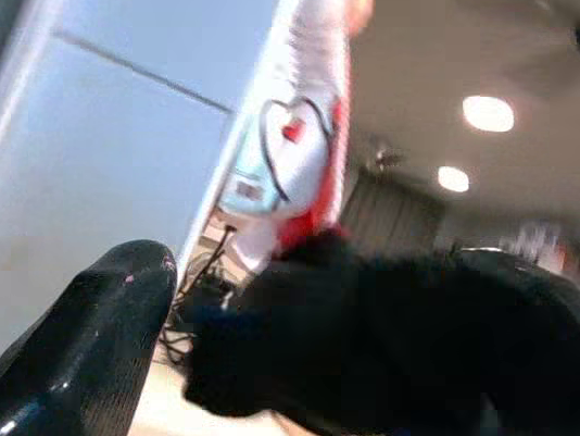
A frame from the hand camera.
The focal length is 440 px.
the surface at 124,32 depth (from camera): 28.6 centimetres
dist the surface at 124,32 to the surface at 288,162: 14.8 centimetres
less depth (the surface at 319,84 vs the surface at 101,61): the surface at 101,61
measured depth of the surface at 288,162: 35.1 centimetres
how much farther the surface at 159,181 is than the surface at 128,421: 21.7 centimetres
